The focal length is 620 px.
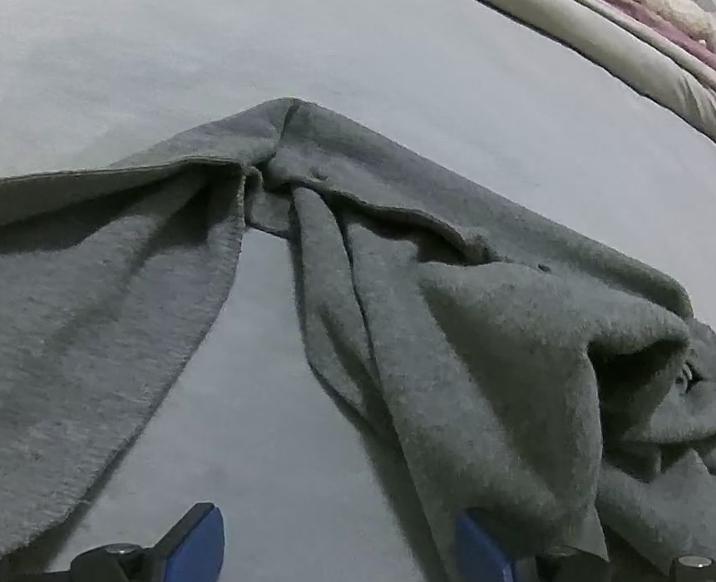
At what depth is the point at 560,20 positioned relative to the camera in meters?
0.849

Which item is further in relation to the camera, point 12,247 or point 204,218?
point 204,218

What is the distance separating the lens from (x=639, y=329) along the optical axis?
0.181m

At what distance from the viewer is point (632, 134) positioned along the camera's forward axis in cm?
65.5

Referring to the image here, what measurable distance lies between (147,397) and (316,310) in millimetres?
71

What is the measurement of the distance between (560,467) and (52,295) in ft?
0.525

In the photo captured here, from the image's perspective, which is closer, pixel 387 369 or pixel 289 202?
pixel 387 369

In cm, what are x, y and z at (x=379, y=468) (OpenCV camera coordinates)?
(0.7, 5.7, 19.4)

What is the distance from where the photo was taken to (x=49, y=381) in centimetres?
16.5

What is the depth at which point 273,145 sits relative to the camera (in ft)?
0.904

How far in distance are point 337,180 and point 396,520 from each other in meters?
0.158

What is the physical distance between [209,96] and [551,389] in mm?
251

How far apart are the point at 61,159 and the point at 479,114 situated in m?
0.324

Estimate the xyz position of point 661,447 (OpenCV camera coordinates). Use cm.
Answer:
(11.7, 5.7, 21.2)

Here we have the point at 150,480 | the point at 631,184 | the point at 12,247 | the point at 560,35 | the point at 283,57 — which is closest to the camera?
the point at 150,480

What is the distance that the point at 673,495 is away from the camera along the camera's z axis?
0.202 metres

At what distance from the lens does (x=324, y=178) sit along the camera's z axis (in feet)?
0.910

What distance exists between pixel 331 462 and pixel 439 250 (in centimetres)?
11.3

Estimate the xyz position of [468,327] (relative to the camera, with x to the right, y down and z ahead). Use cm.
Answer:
(3.3, 1.1, 18.4)

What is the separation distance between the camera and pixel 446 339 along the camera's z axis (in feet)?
0.628

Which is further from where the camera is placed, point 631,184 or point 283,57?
point 631,184

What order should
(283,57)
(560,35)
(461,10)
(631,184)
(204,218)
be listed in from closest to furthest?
1. (204,218)
2. (283,57)
3. (631,184)
4. (461,10)
5. (560,35)

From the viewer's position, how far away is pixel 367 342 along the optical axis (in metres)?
0.207
